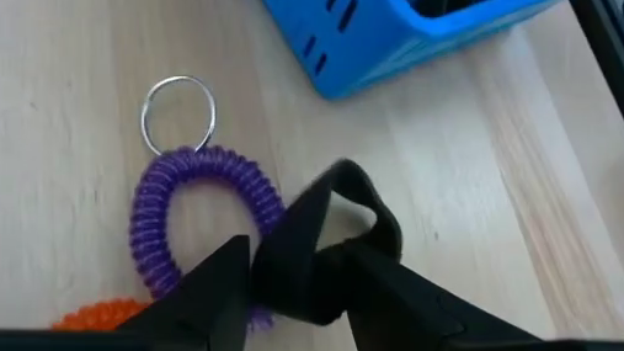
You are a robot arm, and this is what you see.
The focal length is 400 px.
If the image were mirrored left-to-right, which side would the purple coil near x=259, y=193 be on relative to the orange coil near x=99, y=317, left or right? -> left
Which side of the purple coil near x=259, y=193, right or left as the camera sees it, would you poke so that it slides closer to the orange coil near x=99, y=317? -> right
Ranking the objects by how close they appear to the image's bottom edge, closest first, does the orange coil near x=99, y=317 rank above the purple coil near x=259, y=193? -> yes
